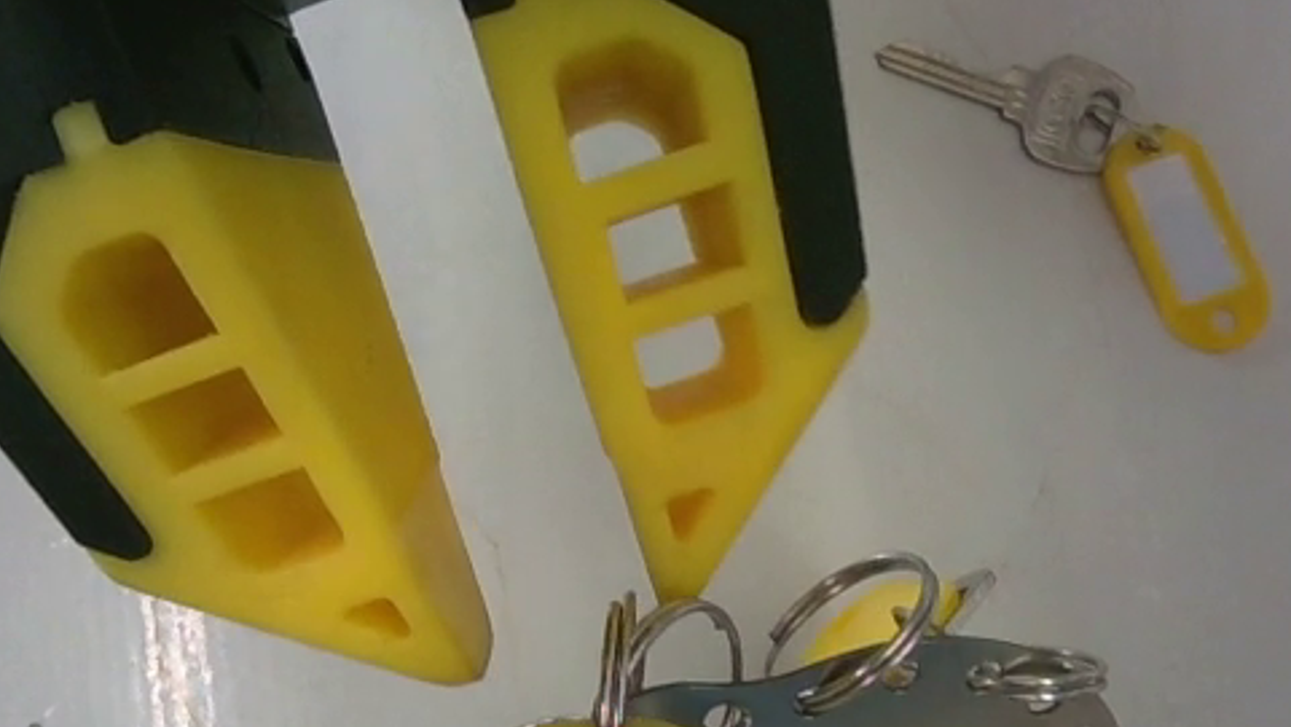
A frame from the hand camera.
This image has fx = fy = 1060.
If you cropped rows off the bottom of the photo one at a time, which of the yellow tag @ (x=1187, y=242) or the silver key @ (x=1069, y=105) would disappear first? the yellow tag
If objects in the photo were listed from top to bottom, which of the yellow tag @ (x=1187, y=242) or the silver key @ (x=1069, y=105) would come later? the yellow tag
